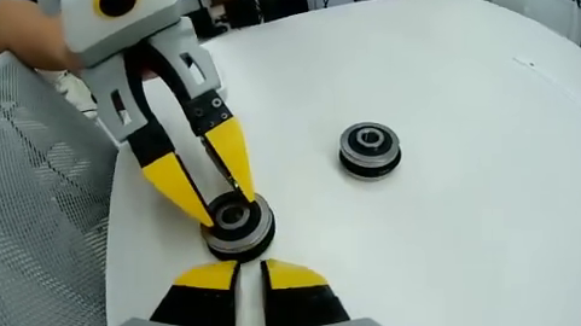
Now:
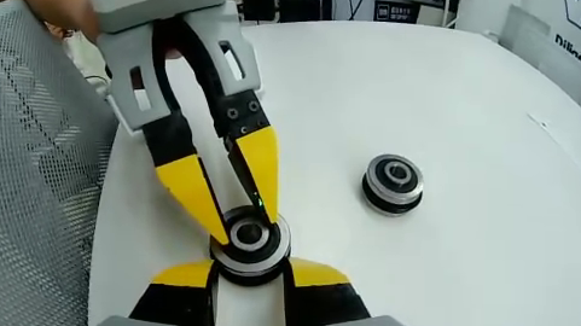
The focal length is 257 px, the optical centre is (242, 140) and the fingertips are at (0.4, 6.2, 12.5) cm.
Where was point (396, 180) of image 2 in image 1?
[370, 145]
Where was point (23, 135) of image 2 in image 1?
[34, 171]
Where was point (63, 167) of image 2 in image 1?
[80, 200]
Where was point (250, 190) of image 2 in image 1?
[226, 175]
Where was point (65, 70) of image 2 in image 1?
[61, 108]
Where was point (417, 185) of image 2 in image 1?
[392, 145]
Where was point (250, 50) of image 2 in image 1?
[208, 56]
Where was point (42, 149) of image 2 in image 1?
[58, 186]
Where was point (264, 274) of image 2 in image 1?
[248, 250]
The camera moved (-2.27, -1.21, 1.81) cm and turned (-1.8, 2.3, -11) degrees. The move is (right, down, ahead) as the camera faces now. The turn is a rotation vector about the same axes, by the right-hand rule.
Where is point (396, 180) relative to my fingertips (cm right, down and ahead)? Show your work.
Same point in image 1: (370, 145)
Lens distortion: too large to triangulate
Depth by eye ≈ 13.8 cm
Right of the camera ≈ 9.6 cm
Down from the camera ≈ 2.5 cm
From the fingertips = (right, down, depth) − fingertips = (9.6, 2.5, 13.8) − (0.4, 6.2, 12.5) = (9.2, -3.7, 1.3) cm
Would the fingertips close on that exact spot? no
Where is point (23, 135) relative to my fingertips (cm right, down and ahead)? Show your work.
Same point in image 1: (34, 171)
Lens distortion: too large to triangulate
Depth by eye ≈ 13.4 cm
Right of the camera ≈ -15.7 cm
Down from the camera ≈ -0.4 cm
From the fingertips = (right, down, depth) − fingertips = (-15.7, -0.4, 13.4) − (0.4, 6.2, 12.5) = (-16.1, -6.6, 0.9) cm
Would the fingertips close on that exact spot? no
